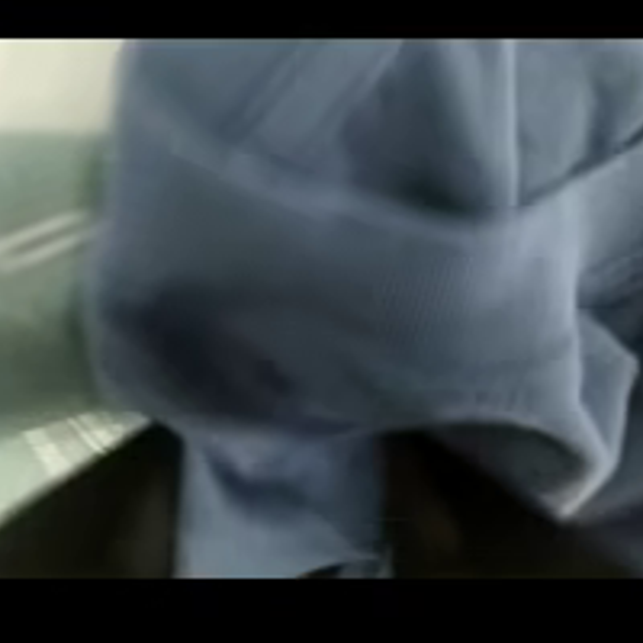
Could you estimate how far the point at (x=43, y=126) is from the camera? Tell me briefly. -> The camera is 12.5cm from the point at (x=43, y=126).
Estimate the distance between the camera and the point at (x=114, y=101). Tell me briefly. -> Depth: 13.2cm.
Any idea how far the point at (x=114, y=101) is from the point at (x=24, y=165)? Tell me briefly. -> Around 1.9cm, point to point.
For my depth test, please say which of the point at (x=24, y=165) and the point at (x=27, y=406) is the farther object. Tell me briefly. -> Looks like the point at (x=27, y=406).
